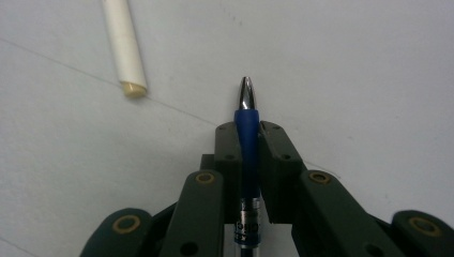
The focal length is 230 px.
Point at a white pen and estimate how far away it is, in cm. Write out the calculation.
Position in the image: (119, 21)
Opposite edges: (113, 50), (137, 44)
Span in pixels = sqrt((137 - 113)^2 + (50 - 44)^2) = 25 px
Real span ≈ 1.2 cm
Distance from the camera = focal length * real span / span in pixels = 230 * 1.2 / 25 = 11.0 cm
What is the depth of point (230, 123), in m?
0.102
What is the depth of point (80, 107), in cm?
12.1
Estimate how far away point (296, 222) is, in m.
0.075
